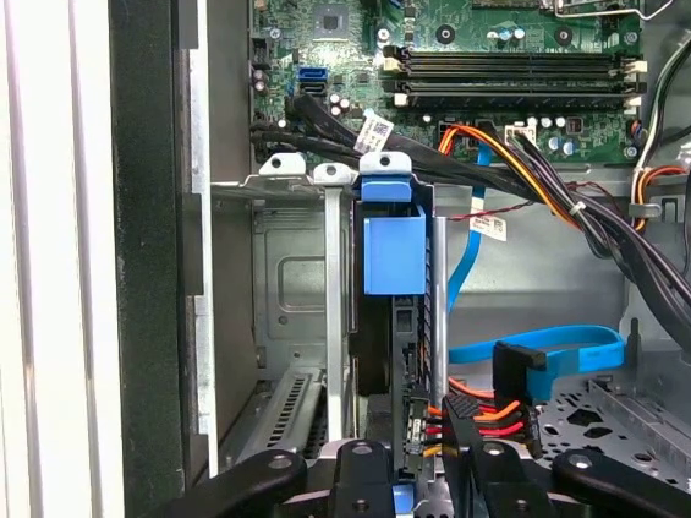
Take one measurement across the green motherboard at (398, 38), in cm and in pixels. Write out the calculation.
Real size ≈ 24.5 cm
Opposite edges: (252, 31), (639, 50)
Size in pixels = √((639 - 252)² + (50 - 31)²) = 387 px
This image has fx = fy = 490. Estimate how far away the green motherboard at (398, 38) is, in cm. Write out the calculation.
Depth = focal length × real size / size in pixels = 490 × 24.5 / 387 = 31.0 cm
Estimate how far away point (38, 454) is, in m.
0.32
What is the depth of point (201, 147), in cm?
15.1
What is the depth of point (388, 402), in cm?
17.0
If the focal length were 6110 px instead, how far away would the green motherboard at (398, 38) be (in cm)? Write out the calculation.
Depth = focal length × real size / size in pixels = 6110 × 24.5 / 387 = 386.8 cm
